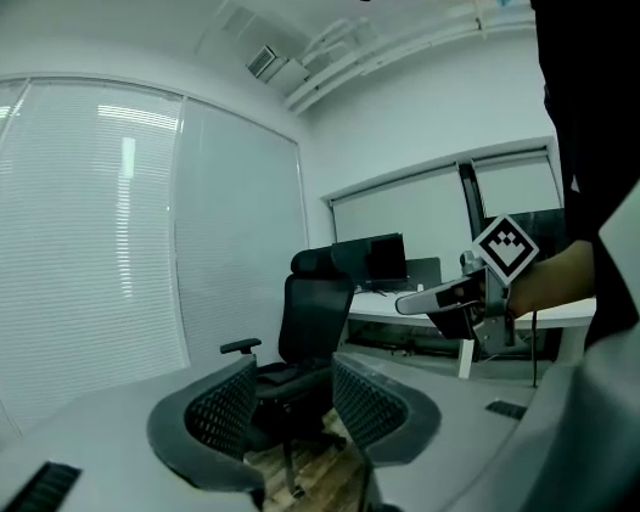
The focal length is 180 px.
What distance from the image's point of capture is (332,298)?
3.171ft

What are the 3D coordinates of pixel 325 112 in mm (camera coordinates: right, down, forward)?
(125, -1972, 2194)

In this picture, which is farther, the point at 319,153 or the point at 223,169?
the point at 319,153

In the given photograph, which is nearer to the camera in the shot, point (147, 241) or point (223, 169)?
point (147, 241)

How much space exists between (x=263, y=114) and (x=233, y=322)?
6.720ft

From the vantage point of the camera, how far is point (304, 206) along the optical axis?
77.87 inches

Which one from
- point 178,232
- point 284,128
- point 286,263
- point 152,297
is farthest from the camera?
point 284,128

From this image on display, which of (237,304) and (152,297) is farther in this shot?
(237,304)

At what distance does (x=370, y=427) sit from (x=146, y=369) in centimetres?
125.9

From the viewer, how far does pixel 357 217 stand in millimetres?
2158

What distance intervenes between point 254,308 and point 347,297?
0.780 metres

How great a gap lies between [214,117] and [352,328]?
290.1 cm

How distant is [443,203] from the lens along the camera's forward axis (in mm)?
1623

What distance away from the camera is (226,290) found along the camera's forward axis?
1.151 meters

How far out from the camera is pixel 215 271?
1105 mm

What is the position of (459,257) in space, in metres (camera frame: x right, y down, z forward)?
(1.310, -0.001, 1.549)

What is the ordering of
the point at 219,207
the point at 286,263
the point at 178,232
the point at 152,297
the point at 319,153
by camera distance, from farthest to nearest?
the point at 319,153 → the point at 286,263 → the point at 219,207 → the point at 178,232 → the point at 152,297

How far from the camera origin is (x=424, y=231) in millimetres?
1737

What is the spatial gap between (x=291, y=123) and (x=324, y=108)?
62.1 cm

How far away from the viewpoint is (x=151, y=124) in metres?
0.777

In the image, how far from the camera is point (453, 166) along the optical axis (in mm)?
1536

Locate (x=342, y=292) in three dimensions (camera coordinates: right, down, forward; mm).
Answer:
(118, 187, 936)

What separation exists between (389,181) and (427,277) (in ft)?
3.572
